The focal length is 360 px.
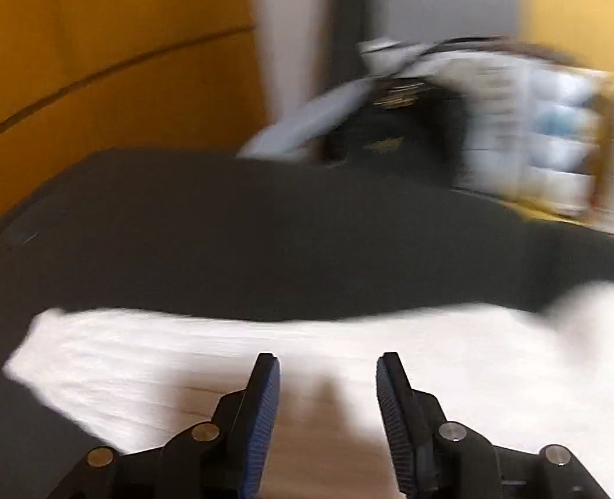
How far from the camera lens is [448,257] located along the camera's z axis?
270 millimetres

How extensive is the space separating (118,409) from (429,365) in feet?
0.65

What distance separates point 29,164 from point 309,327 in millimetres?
801

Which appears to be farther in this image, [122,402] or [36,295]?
[36,295]

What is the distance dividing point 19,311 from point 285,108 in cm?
126.8

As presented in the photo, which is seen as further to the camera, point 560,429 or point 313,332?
point 313,332

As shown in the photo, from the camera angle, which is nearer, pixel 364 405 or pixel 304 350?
pixel 364 405

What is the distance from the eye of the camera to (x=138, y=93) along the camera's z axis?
0.85 meters

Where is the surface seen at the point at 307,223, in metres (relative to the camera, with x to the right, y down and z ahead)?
(0.000, -0.024, 0.331)

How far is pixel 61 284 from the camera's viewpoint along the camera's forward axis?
317 millimetres

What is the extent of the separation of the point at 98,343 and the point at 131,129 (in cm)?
80.4

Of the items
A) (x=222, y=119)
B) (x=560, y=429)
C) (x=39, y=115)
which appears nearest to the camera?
(x=560, y=429)

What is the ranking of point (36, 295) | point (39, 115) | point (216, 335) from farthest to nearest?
1. point (39, 115)
2. point (36, 295)
3. point (216, 335)

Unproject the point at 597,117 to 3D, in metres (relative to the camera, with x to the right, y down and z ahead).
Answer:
(0.579, -0.282, 0.520)

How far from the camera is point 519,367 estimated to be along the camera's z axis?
0.17 m

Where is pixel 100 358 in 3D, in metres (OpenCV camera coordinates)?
(-0.156, 0.079, 0.232)

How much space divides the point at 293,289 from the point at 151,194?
0.922ft

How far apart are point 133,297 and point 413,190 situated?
0.930 feet

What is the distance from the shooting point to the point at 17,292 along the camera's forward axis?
0.32 m

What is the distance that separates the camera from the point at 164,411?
0.19m

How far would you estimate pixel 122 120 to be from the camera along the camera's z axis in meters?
0.83

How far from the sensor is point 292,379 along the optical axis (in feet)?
0.65

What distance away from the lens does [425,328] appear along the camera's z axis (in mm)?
213
